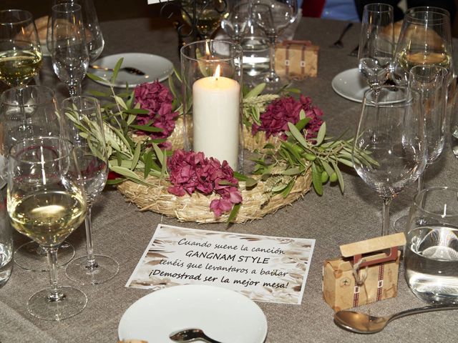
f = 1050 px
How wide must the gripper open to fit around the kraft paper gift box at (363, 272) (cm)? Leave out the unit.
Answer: 7
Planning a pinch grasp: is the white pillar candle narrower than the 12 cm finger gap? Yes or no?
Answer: yes
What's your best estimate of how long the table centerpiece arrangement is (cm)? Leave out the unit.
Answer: 42
